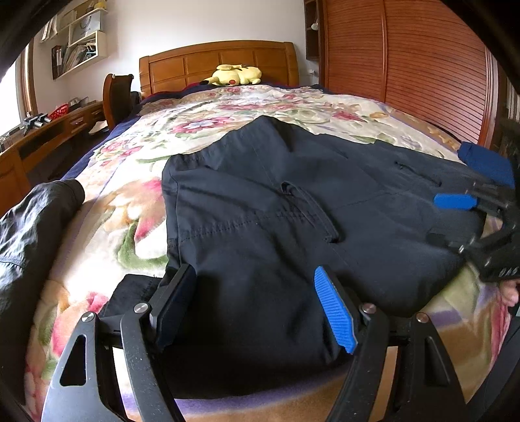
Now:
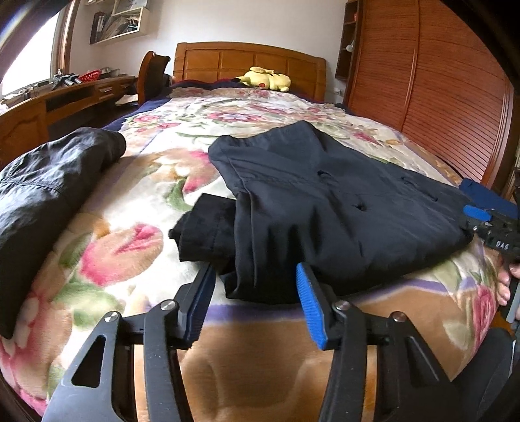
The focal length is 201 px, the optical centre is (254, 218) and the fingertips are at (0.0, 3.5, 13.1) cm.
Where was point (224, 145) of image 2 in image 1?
[173, 170]
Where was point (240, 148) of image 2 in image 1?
[188, 171]
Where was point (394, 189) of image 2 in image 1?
[386, 183]
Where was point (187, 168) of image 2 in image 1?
[139, 207]
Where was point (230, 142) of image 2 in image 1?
[178, 165]
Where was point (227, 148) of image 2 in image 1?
[176, 174]
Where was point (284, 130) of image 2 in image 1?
[240, 134]
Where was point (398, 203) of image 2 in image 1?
[394, 206]
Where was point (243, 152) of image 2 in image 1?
[192, 176]
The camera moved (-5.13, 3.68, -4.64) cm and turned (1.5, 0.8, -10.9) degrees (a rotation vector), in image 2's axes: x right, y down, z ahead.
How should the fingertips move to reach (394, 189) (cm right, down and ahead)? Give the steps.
Match in image 1: (386, 183)
Lens distortion: too large to triangulate
Estimated depth ~ 23.8 cm
Right of the camera ~ 20.3 cm
Down from the camera ~ -4.3 cm
Offset = (right, down, depth) - fingertips = (20.3, -4.3, 23.8) - (0.0, 3.5, 13.1) = (20.3, -7.8, 10.7) cm
Between the fingers? no
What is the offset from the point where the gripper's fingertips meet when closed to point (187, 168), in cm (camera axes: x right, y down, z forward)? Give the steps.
Match in image 1: (139, 207)
Lens distortion: too large to triangulate
Estimated depth ~ 27.9 cm
Right of the camera ~ -9.9 cm
Down from the camera ~ -7.4 cm
Offset = (right, down, depth) - fingertips = (-9.9, -7.4, 27.9) - (0.0, 3.5, 13.1) = (-9.9, -10.9, 14.8) cm
Between the fingers? no
